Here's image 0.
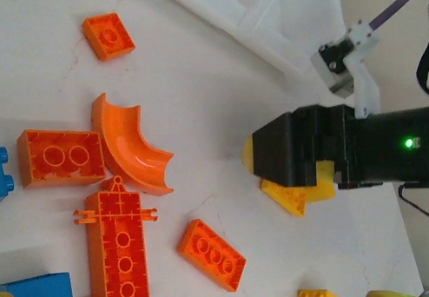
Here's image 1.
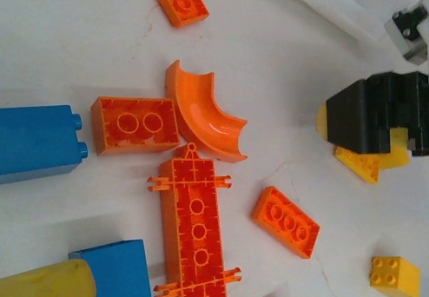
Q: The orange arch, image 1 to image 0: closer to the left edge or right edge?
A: left edge
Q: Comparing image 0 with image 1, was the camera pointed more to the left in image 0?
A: no
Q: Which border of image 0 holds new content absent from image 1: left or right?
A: right
